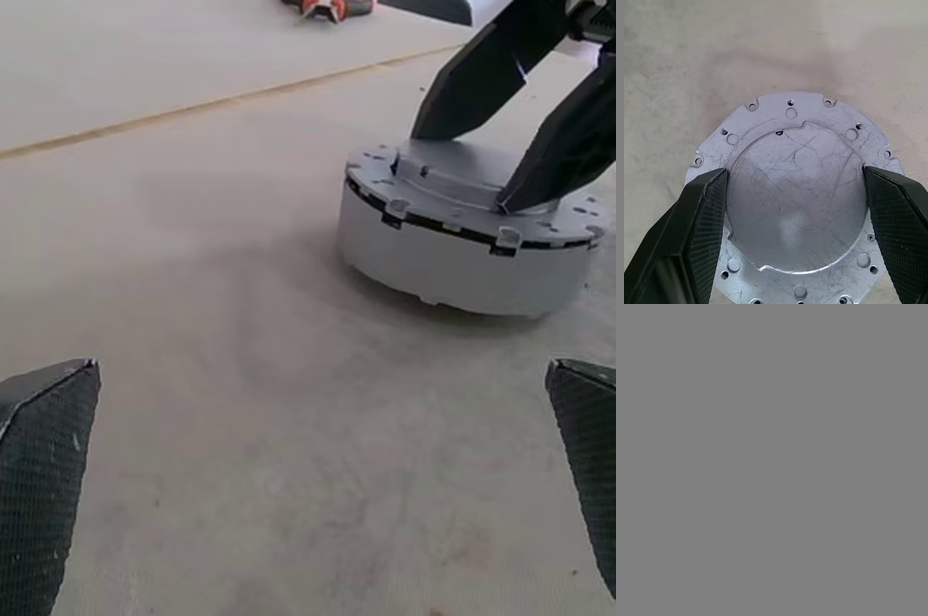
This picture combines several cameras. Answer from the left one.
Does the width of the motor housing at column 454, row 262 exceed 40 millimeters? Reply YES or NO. YES.
